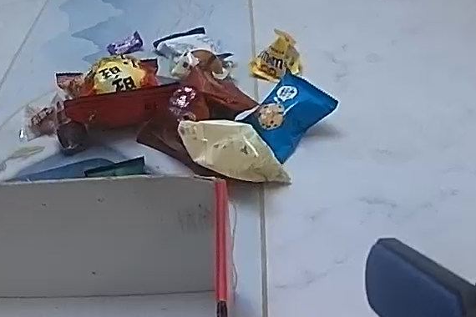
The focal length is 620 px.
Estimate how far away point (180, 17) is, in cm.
79.4
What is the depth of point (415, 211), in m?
0.469
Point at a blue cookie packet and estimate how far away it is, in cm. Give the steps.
Pixel: (295, 103)
Opposite edges: (270, 92), (307, 130)
Size in pixels = sqrt((307 - 270)^2 + (130 - 92)^2) = 53 px
Actual size ≈ 4.8 cm
Distance from the camera = focal length * actual size / size in pixels = 620 * 4.8 / 53 = 56.2 cm
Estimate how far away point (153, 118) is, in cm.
58.3
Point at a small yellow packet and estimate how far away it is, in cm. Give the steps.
Pixel: (230, 148)
Opposite edges: (231, 176), (238, 122)
Size in pixels = sqrt((238 - 231)^2 + (176 - 122)^2) = 54 px
Actual size ≈ 4.6 cm
Distance from the camera = focal length * actual size / size in pixels = 620 * 4.6 / 54 = 52.8 cm
